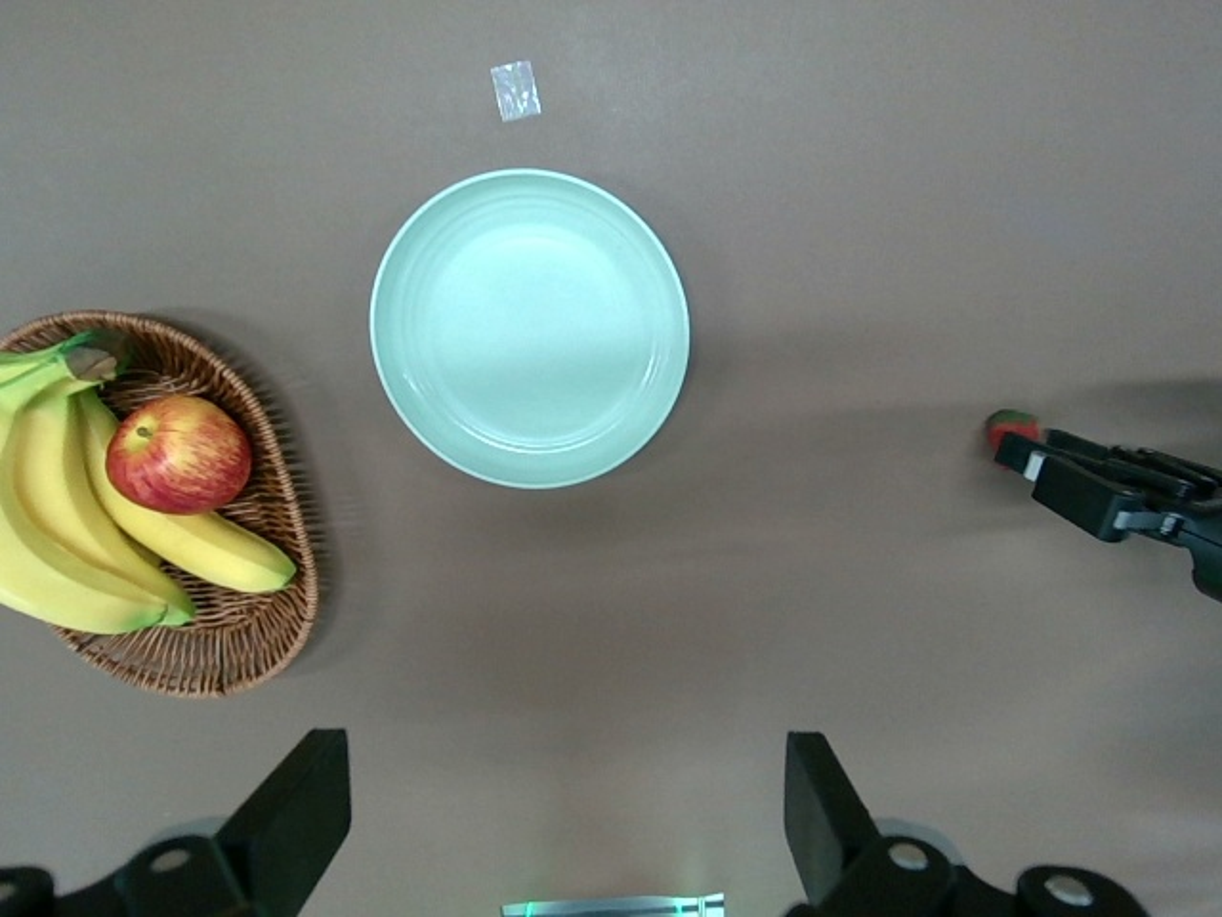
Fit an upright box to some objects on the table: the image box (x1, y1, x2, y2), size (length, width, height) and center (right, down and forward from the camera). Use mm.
turquoise plate: [370, 170, 689, 489], [192, 191, 20], [-52, -78, 474] mm

